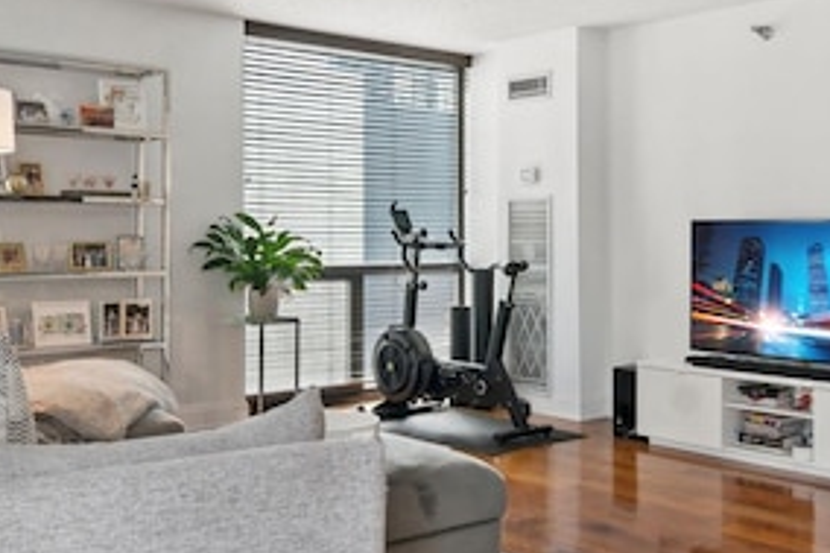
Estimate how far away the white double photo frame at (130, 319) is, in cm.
534.4
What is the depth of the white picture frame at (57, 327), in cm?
517.6
